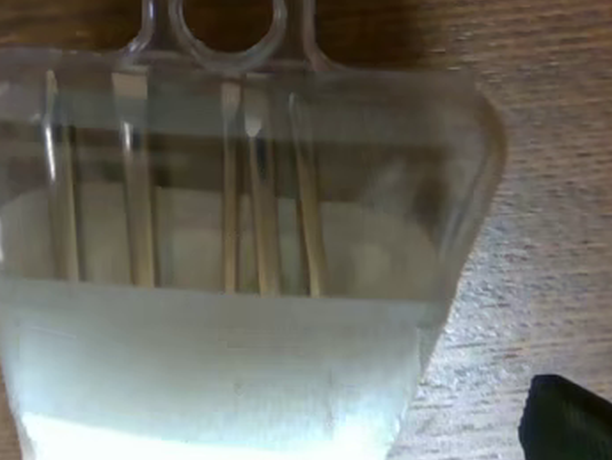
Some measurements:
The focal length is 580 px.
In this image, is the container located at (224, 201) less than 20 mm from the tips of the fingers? No
